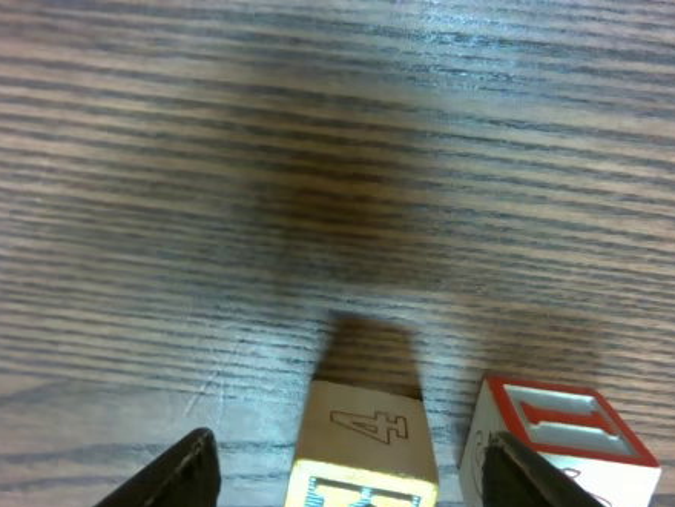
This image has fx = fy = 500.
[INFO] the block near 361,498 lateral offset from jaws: 0.3 cm right
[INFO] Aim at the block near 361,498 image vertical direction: down
